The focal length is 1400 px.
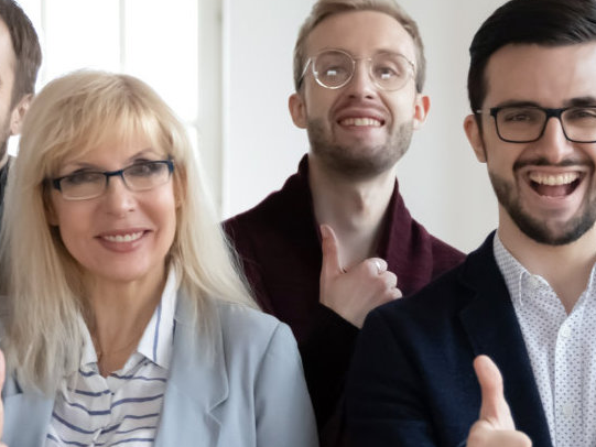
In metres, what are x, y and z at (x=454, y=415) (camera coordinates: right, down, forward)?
(0.19, 0.24, 1.71)

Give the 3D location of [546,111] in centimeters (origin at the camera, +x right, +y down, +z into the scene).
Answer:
(31, -14, 173)

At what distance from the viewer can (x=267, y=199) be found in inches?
104

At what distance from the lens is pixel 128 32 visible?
5626mm

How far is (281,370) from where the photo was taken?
198cm

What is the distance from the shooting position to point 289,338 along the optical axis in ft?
6.65

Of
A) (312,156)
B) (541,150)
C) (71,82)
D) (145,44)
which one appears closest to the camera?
(541,150)

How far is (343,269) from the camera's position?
8.07 ft

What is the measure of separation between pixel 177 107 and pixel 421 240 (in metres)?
3.07

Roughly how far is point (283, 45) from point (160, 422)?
3.68 metres

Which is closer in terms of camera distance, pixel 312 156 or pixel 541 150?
pixel 541 150

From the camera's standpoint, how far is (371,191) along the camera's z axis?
8.47 ft

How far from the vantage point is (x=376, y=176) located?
2.56m

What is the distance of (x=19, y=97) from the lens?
2588 millimetres

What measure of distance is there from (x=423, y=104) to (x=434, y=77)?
2.86 metres

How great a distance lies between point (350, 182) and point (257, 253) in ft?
0.71

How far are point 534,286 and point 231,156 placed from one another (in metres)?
3.73

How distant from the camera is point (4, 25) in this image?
2533mm

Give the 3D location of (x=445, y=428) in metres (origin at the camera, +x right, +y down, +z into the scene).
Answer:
(0.18, 0.25, 1.71)

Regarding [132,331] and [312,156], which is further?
[312,156]

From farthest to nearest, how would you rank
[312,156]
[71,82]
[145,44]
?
[145,44] → [312,156] → [71,82]

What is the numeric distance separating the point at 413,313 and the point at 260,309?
449mm
